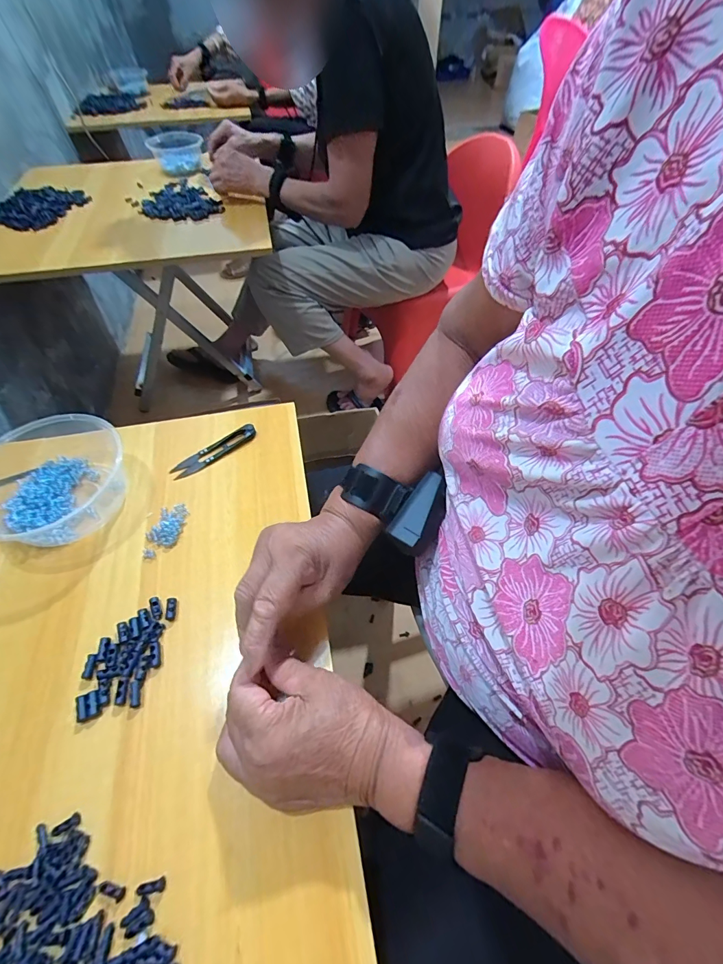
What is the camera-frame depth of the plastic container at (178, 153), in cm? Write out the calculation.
Edge pixels: (145, 143), (203, 143)
True size parallel to the image plane ≈ 14.5 cm
Size in the image = 203 - 145 = 58 px
Focal length ≈ 400 px
Depth = focal length * true size / size in the image = 400 * 14.5 / 58 = 100.0 cm
